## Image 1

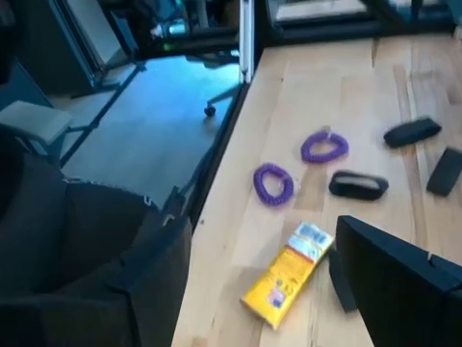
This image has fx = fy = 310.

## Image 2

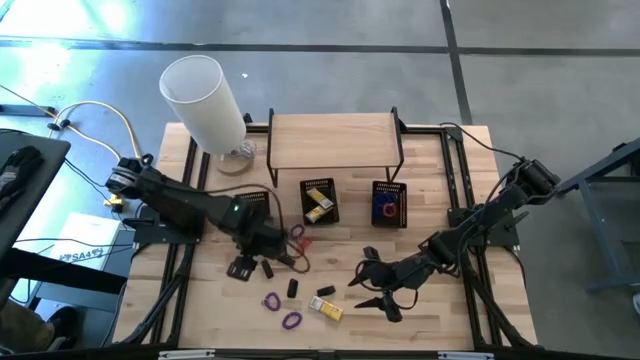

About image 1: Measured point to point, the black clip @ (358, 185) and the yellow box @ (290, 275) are 0.118 metres apart.
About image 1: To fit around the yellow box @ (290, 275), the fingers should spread 0.033 metres.
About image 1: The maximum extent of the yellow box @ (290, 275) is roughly 0.096 metres.
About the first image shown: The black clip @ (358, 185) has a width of 0.027 metres.
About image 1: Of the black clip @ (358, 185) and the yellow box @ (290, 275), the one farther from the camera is the black clip.
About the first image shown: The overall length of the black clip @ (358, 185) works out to 0.053 metres.
